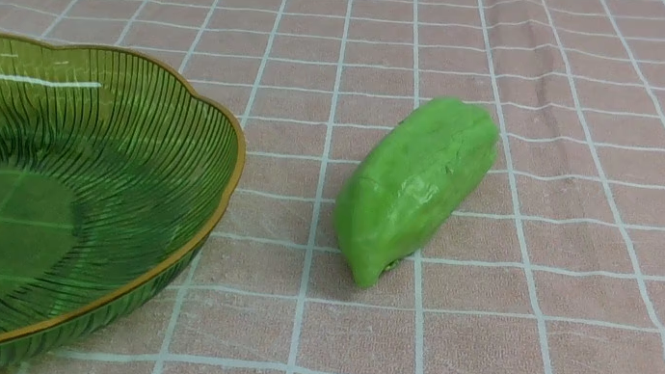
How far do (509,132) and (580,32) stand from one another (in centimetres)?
16.2

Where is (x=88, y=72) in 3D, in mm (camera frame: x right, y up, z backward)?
(-128, 60, -458)

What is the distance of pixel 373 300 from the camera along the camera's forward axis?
356 millimetres

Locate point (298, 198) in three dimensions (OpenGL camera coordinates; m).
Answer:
(-0.016, -0.005, -0.419)

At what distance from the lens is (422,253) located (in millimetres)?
385

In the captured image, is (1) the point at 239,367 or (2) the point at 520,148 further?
(2) the point at 520,148

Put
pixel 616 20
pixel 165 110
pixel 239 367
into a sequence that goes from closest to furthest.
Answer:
pixel 239 367
pixel 165 110
pixel 616 20

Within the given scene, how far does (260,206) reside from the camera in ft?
1.348

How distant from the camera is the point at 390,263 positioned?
0.353 metres

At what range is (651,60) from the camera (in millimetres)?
574

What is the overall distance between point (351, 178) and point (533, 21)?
31.2 cm

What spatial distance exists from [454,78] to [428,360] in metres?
0.250

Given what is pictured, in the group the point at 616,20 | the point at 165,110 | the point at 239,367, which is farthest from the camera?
the point at 616,20

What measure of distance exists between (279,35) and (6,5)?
194 mm

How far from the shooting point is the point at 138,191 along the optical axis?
0.414 m

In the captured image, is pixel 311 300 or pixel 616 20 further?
pixel 616 20

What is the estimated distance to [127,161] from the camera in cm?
43.4

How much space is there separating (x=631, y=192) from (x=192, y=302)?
22.9 centimetres

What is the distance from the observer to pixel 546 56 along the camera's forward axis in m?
0.569

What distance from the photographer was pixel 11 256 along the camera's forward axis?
37.0 centimetres

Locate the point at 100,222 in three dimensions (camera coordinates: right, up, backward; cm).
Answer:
(-10.5, -1.6, -39.3)

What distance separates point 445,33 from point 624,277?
0.263 m
